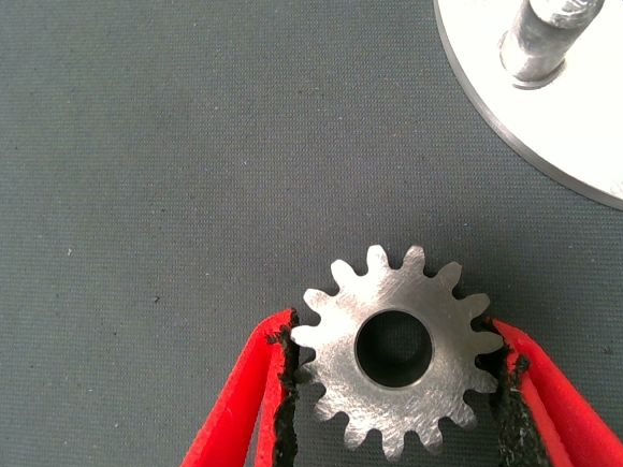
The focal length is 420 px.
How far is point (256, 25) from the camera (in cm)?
11.8
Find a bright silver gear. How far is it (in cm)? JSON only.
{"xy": [446, 379], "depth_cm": 8.1}
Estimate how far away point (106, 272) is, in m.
0.114
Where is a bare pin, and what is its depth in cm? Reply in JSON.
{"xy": [548, 18], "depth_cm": 7.7}
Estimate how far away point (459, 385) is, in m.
0.081
